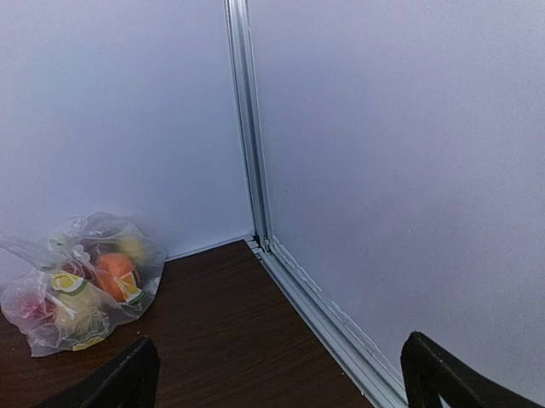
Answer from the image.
Query: Tell me how far it is between the spot at (133,271) and the spot at (226,201). [m] Round it.
Result: 0.23 meters
Query: Which one is less deep in the scene, the spot at (256,371) or the spot at (308,117)?
Result: The spot at (256,371)
Query: Who's closer to the camera, the spot at (358,265) or the spot at (133,271)?
Result: The spot at (358,265)
Query: Estimate the true distance between the spot at (358,265) and the spot at (308,117). [m] Round it.
Result: 0.19 meters
Query: Which of these two is further from the camera: the spot at (404,119), the spot at (299,354)?
Result: The spot at (299,354)
